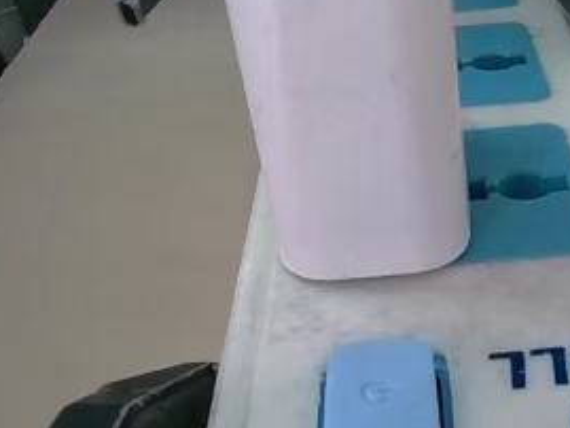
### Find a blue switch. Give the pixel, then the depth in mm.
(382, 418), 74 mm

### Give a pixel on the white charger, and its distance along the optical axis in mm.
(333, 34), 82 mm

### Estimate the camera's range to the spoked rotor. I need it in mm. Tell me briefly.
The camera can't see the spoked rotor from here.

